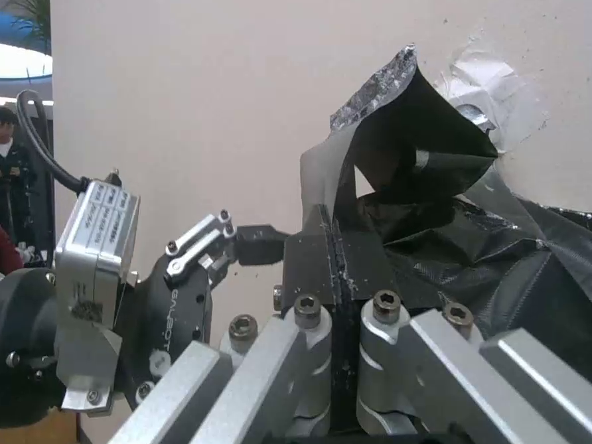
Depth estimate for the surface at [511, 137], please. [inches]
About 13.2in from the camera.

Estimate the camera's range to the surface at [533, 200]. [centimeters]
32.5cm, roughly.

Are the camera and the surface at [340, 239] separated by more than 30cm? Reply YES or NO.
NO

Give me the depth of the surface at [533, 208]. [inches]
Roughly 12.2in.

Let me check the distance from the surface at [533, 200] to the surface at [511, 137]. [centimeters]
It's about 5.4cm.

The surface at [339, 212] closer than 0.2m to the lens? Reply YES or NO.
YES

